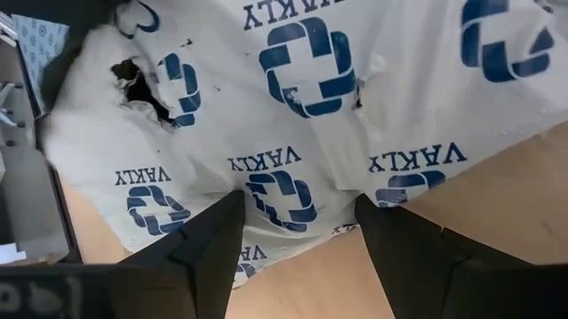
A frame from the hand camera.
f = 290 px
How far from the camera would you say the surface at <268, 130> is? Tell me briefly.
The distance from the camera to the surface at <268, 130> is 8.6 cm.
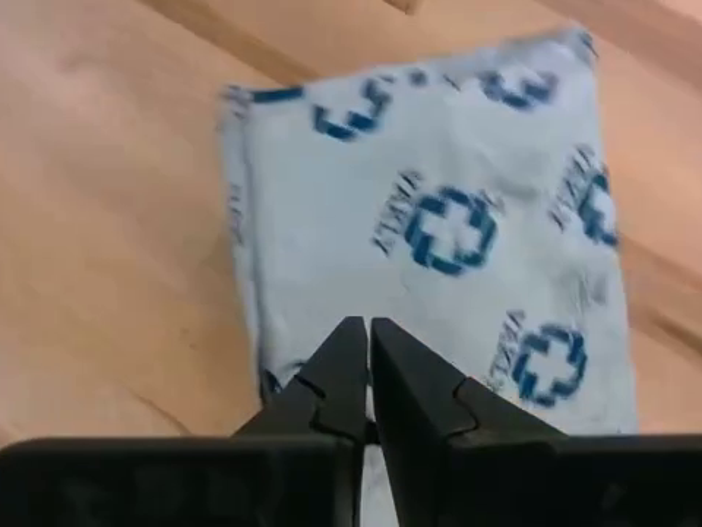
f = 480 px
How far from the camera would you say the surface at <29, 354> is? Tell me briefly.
The distance from the camera to the surface at <29, 354> is 18.7 cm.
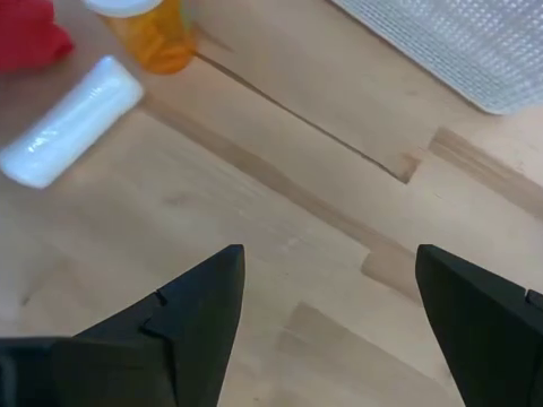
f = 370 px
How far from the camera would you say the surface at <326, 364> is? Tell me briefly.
The distance from the camera to the surface at <326, 364> is 19.8 cm.
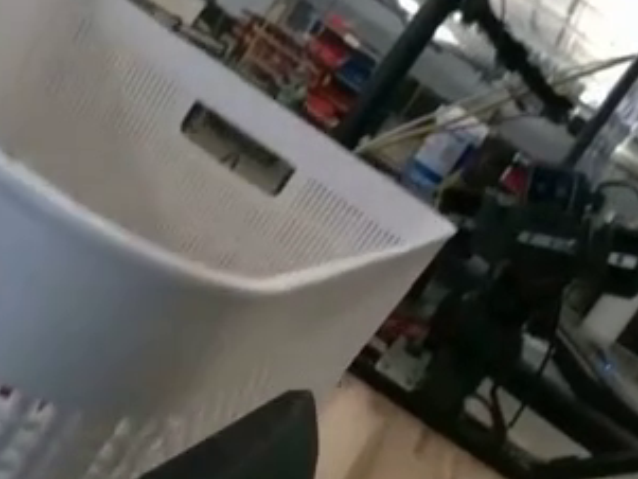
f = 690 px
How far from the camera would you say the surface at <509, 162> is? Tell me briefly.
The distance from the camera to the surface at <509, 162> is 59.0 cm.
